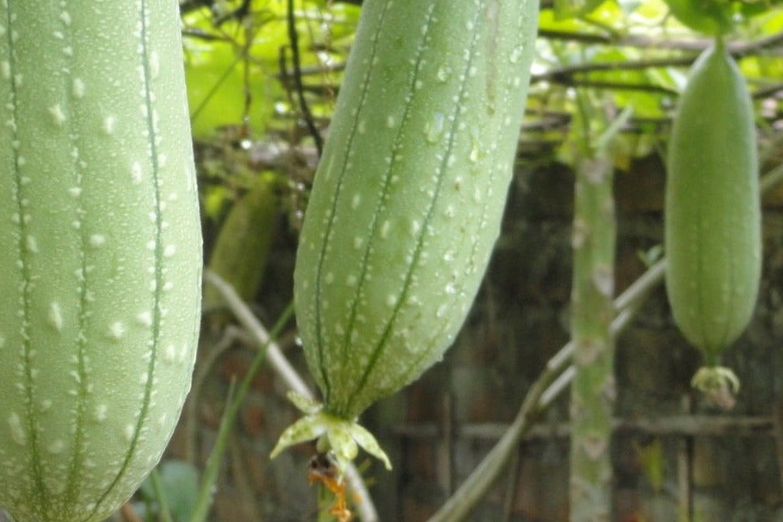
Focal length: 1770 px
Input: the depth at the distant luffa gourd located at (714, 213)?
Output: 1.156m.
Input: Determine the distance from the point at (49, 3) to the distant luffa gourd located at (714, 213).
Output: 0.674m.
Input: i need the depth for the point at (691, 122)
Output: 1.183m.
